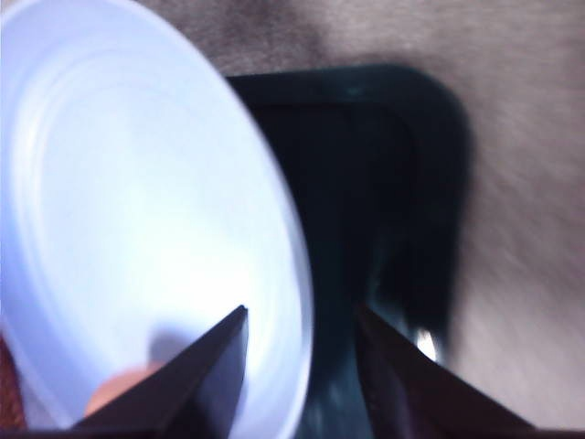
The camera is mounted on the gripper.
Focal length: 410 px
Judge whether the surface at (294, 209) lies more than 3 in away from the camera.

Yes

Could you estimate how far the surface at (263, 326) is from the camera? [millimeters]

Approximately 155 mm.

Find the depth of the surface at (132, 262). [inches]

It's 7 in away.

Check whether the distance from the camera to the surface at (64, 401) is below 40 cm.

Yes

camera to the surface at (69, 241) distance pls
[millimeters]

208 mm or so.

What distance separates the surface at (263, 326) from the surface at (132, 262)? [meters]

Roughly 0.07 m in a straight line.

